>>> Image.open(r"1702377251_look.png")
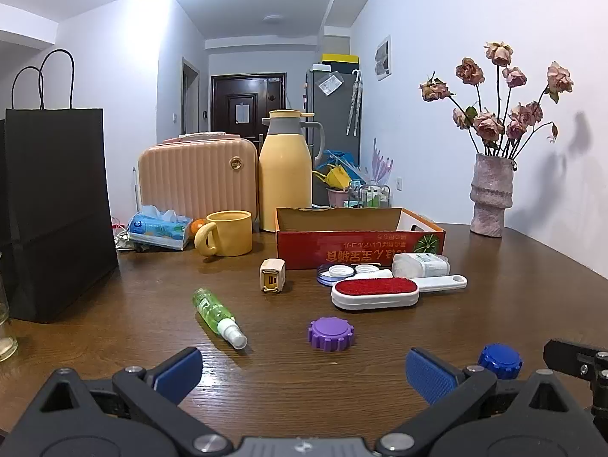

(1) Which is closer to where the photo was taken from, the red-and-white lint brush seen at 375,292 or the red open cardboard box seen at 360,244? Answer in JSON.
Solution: {"value": "red-and-white lint brush"}
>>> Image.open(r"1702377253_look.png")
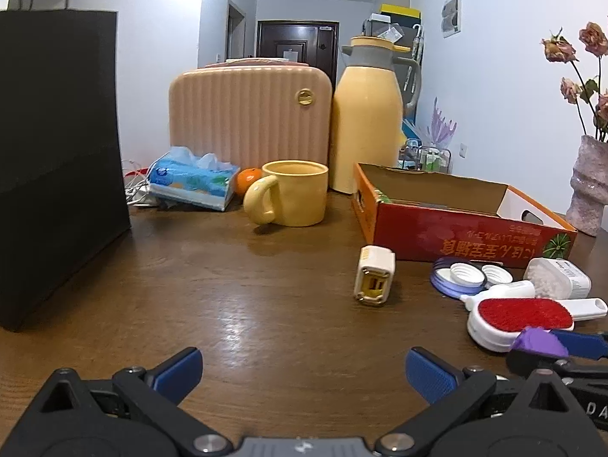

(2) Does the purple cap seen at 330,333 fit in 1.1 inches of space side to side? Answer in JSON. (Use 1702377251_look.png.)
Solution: {"value": false}
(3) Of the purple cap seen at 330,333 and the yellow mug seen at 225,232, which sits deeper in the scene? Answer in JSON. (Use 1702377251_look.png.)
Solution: {"value": "yellow mug"}
